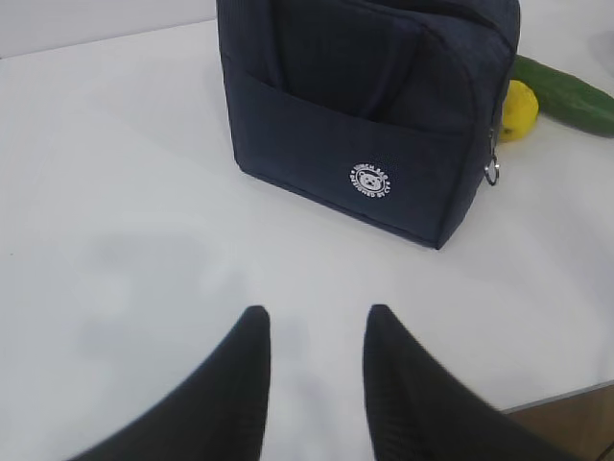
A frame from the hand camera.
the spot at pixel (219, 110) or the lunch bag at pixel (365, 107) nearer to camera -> the lunch bag at pixel (365, 107)
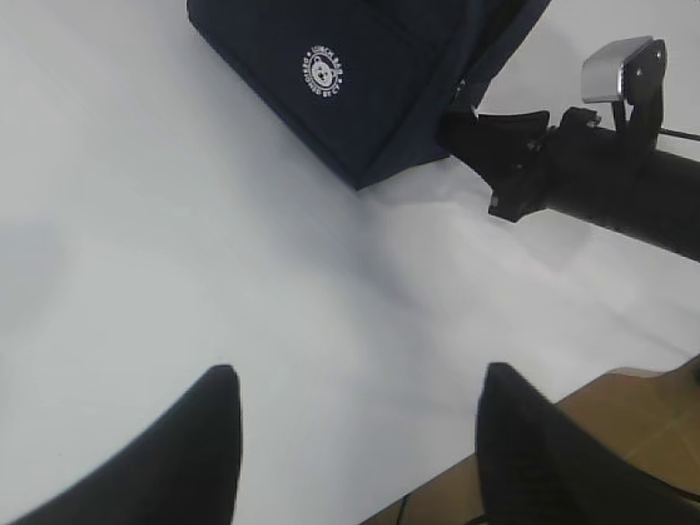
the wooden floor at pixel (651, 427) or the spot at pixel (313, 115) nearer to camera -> the spot at pixel (313, 115)
